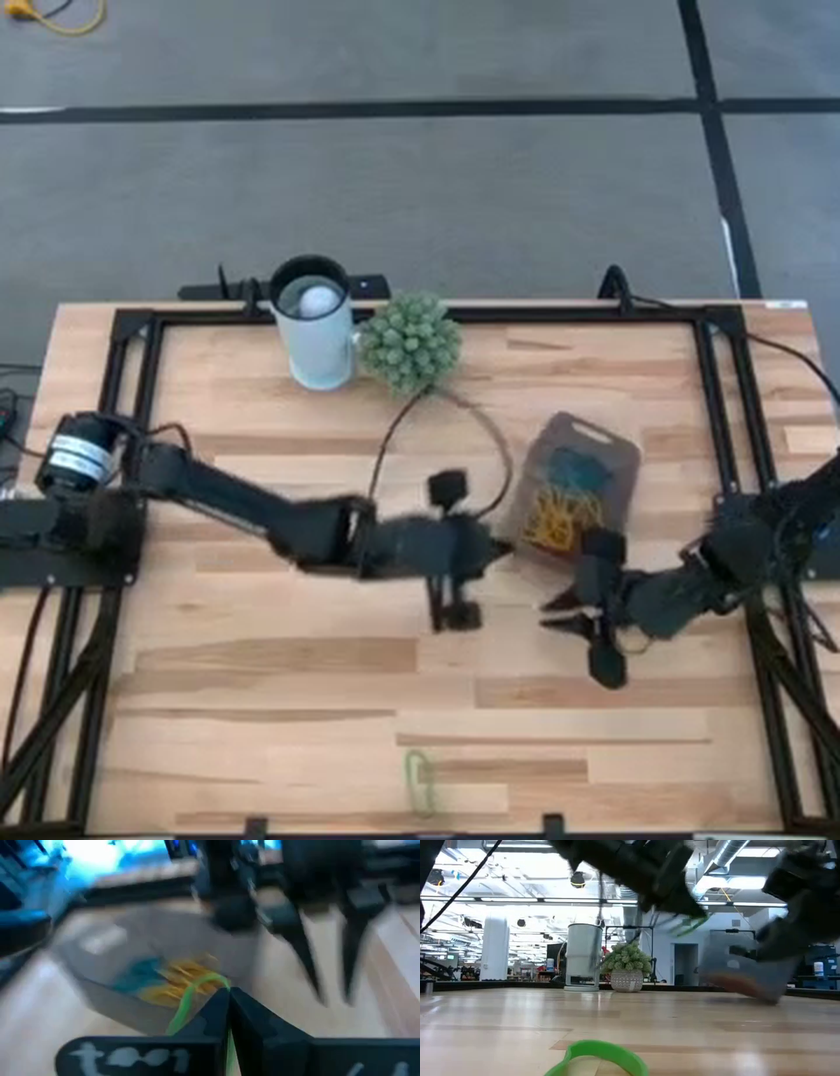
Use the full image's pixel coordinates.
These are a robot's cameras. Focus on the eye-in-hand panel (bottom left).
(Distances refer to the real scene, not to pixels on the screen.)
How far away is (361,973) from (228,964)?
15.8 centimetres

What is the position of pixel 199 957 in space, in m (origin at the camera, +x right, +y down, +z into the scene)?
(-0.016, -0.004, 0.303)

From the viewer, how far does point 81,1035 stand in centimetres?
26.5

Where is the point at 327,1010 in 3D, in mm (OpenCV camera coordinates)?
(122, 53, 222)

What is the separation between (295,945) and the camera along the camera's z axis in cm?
16.5

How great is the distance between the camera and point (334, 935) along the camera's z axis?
0.948ft

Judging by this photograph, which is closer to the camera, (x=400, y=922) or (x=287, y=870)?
(x=287, y=870)

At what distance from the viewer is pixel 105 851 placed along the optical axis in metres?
3.38

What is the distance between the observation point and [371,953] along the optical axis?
0.26m

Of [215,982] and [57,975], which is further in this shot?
[57,975]

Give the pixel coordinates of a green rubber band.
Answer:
(187, 1001)

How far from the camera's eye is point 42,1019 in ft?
0.96

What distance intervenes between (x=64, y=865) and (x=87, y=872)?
65.8cm

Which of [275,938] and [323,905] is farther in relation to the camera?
[275,938]

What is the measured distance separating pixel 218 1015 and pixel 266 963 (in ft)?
0.72

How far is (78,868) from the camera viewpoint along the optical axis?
10.281ft

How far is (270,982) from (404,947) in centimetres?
16.6

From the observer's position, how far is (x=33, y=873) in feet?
10.80
